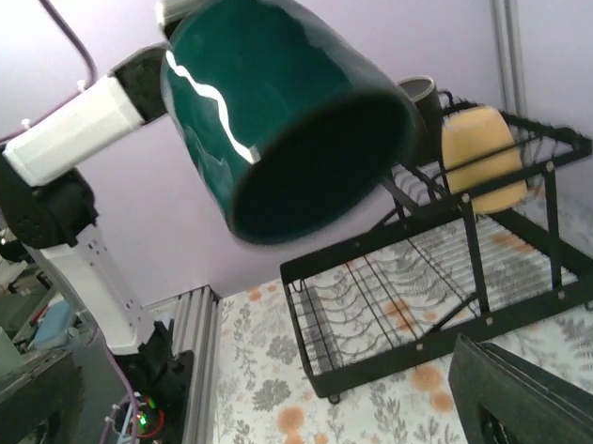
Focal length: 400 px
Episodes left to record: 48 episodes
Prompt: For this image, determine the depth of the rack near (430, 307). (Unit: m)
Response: The camera is 0.662 m from the rack near (430, 307).

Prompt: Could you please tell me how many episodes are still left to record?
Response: 48 episodes

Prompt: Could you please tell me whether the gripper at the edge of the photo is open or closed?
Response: The gripper is open, with its two dark fingers wide apart.

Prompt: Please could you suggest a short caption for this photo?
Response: Robot arm beside a dish rack

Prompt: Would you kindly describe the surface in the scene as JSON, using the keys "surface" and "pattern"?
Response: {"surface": "tabletop", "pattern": "grey and orange floral print on white"}

